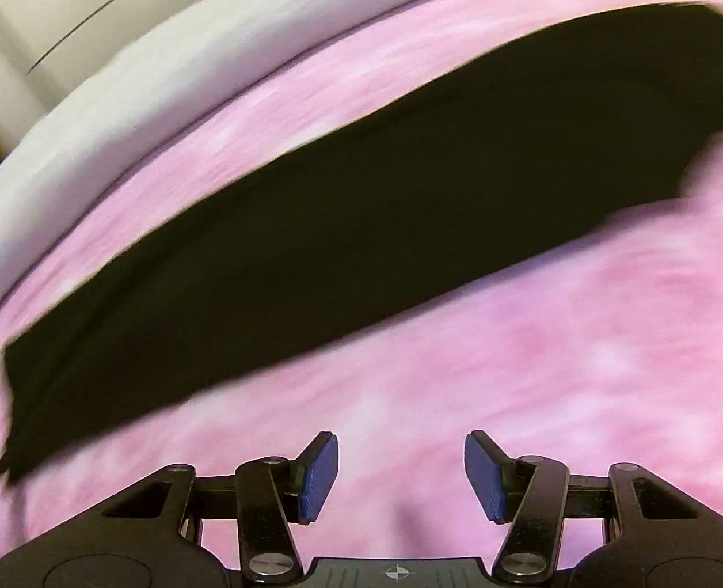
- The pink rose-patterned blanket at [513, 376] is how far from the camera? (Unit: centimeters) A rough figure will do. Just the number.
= 21
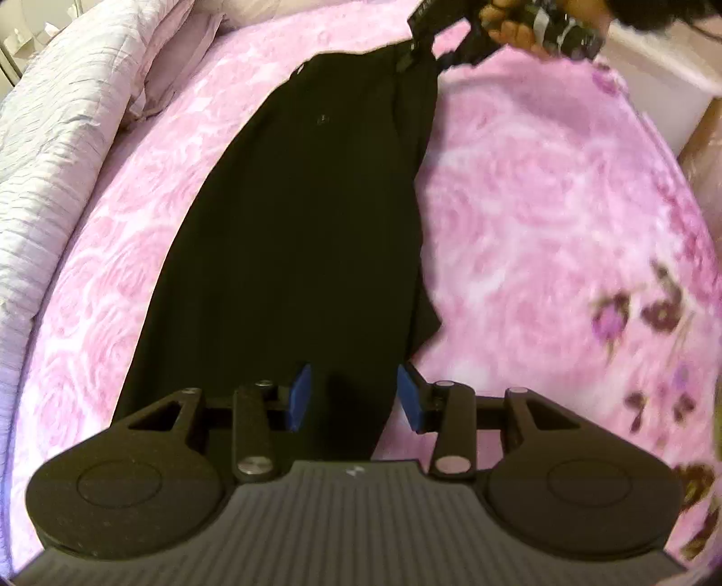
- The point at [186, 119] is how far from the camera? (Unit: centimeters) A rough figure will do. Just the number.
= 50
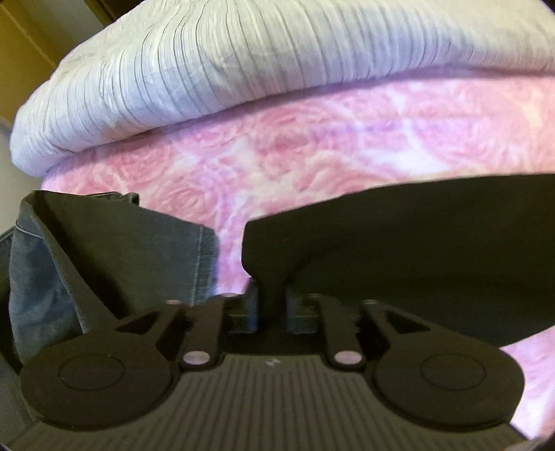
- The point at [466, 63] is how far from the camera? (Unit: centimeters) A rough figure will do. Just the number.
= 21
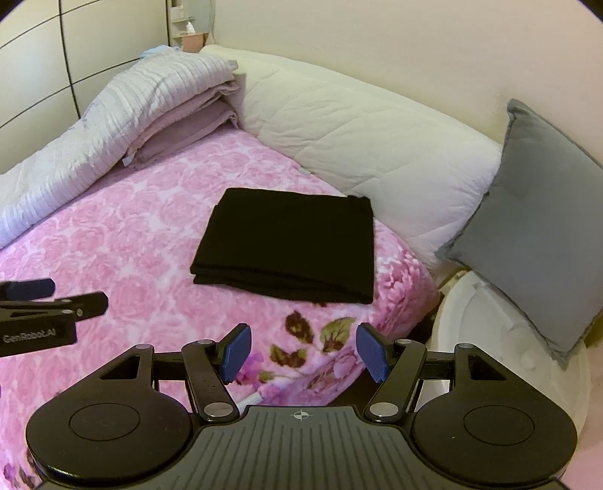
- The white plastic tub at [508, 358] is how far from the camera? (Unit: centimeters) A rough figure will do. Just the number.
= 42
